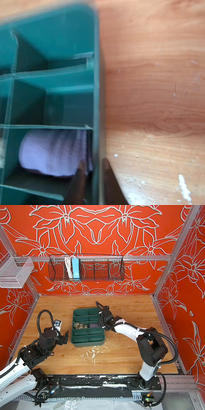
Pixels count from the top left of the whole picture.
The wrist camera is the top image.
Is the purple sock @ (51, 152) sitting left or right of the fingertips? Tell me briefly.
Easy: left.

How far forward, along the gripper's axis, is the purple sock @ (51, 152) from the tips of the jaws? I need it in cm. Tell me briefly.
2.7 centimeters more.

